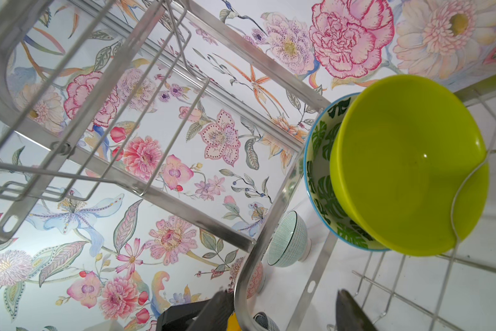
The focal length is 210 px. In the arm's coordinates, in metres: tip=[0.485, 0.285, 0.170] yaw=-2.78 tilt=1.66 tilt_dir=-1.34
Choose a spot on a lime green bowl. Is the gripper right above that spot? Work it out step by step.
Lime green bowl: at (407, 165)
Spot straight below the gripper: below the picture
Gap right in the picture ≈ 0.088 m
Gap up in the picture ≈ 0.091 m
Picture right, in the arm's axes = (cos(yaw), sin(yaw)) = (cos(-2.78), sin(-2.78)) = (-0.935, -0.354)
Picture up, in the arm's axes = (-sin(yaw), cos(yaw)) = (0.354, -0.935)
Move = gap right × picture right + gap up × picture up = 0.088 × (-0.935, -0.354) + 0.091 × (0.354, -0.935) = (-0.050, -0.116) m
Goal = tip + move = (0.485, 0.285) + (-0.050, -0.116) = (0.435, 0.169) m
Length of the move = √((-0.050)² + (-0.116)²) = 0.126 m
Lined up (within 0.02 m)? 0.126 ≥ 0.02, so no
